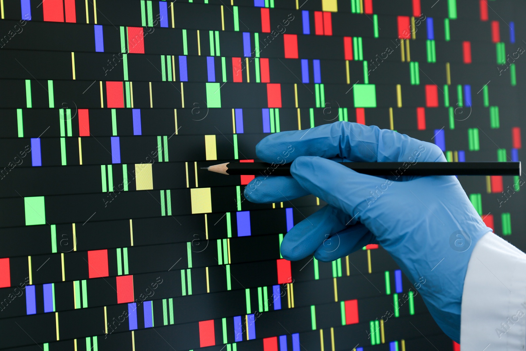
depth reading for point (267, 59): 27.1 cm.
depth reading for the black pencil located at (381, 169): 21.4 cm.
depth reading for the blue latex glove located at (376, 208): 21.7 cm.
depth reading for point (424, 62): 30.3 cm.
depth reading for point (426, 221): 21.5 cm.
depth reading for point (287, 92): 27.4 cm.
